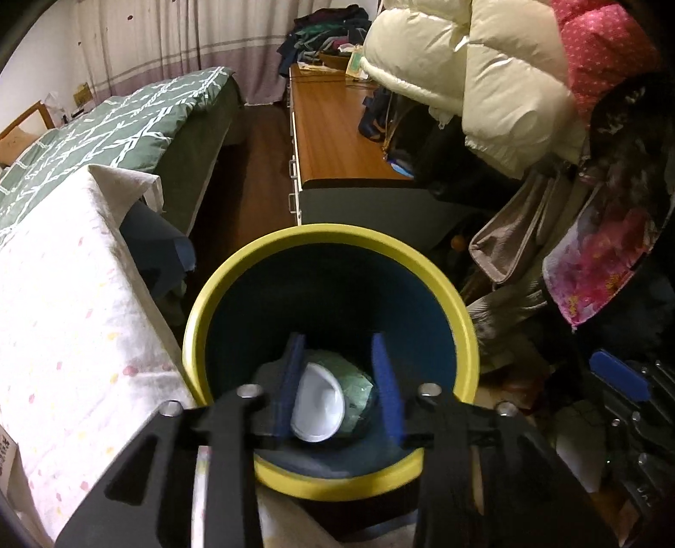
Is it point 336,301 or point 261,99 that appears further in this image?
point 261,99

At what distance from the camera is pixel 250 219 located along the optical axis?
50.35 inches

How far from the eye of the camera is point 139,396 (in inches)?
4.00

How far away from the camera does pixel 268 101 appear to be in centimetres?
219.6

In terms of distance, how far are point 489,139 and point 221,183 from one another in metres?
1.568

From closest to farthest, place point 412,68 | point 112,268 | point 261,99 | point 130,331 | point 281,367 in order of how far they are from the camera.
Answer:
point 281,367 < point 130,331 < point 112,268 < point 412,68 < point 261,99

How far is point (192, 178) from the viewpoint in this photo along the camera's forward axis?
901mm

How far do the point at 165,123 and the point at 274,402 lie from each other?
1.022 meters

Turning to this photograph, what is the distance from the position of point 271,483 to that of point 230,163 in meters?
1.842

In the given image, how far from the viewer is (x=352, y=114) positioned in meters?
0.772

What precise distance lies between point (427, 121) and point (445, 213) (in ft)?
0.865

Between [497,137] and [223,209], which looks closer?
[497,137]

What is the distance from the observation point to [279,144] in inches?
69.34

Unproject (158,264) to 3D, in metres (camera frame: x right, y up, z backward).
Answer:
(-0.333, 0.018, -0.407)

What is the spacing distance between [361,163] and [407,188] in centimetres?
12.1

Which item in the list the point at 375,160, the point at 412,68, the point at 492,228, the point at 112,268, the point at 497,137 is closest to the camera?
the point at 112,268

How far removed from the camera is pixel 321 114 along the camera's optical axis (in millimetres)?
751

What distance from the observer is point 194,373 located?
6.15 inches

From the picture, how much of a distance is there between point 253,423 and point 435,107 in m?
0.351

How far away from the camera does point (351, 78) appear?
1150 millimetres

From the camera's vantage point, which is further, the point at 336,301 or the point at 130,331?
the point at 336,301

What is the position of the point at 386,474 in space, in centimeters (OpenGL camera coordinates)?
(3.2, -12.9, -13.1)

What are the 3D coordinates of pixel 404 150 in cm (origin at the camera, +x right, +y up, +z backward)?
(15.0, 27.6, -52.7)
